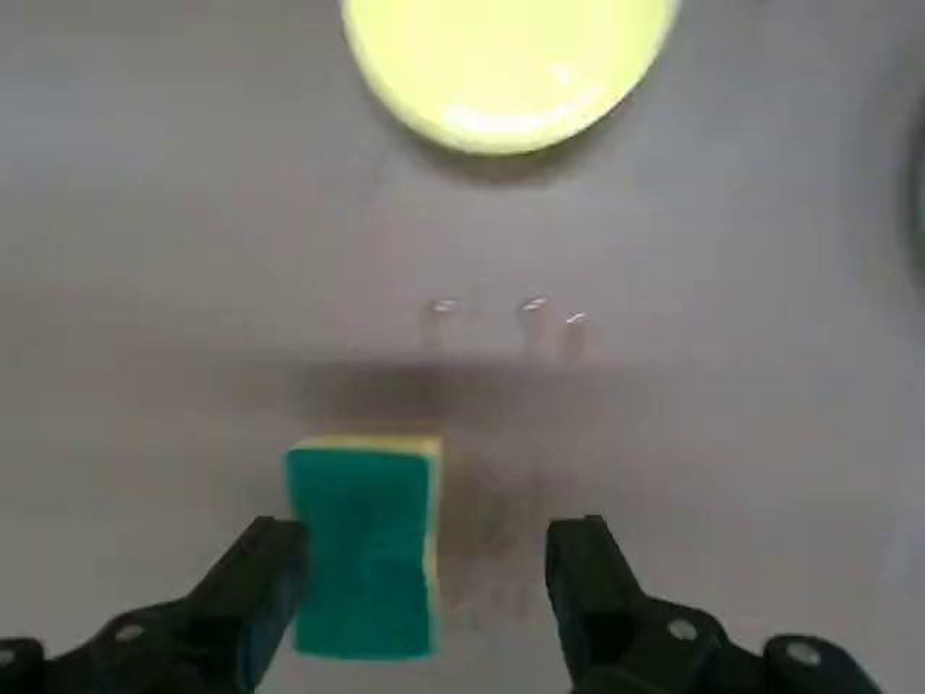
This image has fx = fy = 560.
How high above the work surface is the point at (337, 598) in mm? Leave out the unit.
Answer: 37
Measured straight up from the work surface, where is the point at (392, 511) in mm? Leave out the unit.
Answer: 38
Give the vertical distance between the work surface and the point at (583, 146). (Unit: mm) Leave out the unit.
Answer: 0
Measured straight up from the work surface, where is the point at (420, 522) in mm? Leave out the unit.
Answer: 37
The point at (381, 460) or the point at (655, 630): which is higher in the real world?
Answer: point at (655, 630)
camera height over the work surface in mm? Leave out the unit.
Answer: 264
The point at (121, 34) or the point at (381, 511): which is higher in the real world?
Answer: point at (381, 511)
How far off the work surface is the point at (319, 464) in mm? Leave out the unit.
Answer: 39
